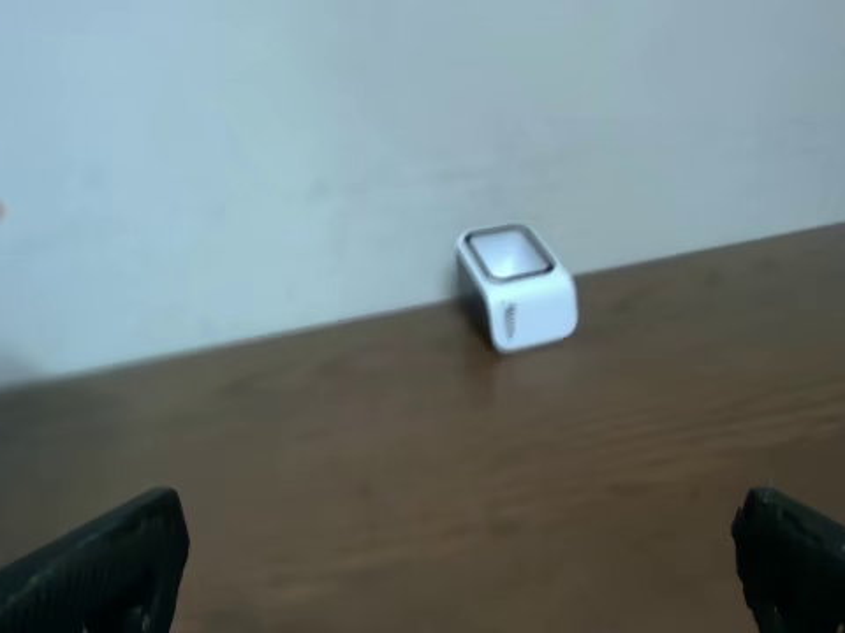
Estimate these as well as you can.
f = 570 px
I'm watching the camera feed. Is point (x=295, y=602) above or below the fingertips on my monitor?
below
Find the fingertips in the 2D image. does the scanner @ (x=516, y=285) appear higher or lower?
higher
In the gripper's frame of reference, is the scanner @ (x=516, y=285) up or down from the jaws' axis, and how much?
down 0.129 m
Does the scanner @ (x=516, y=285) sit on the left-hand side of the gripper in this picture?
nope
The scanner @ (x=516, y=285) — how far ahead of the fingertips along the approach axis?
0.407 m
